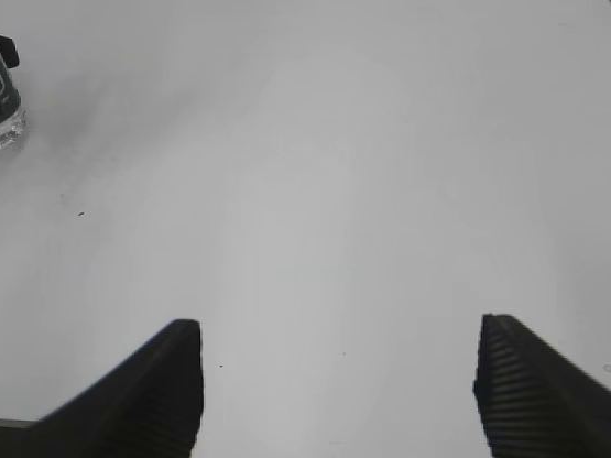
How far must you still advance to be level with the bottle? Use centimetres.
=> 31
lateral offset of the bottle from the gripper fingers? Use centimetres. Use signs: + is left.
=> +24
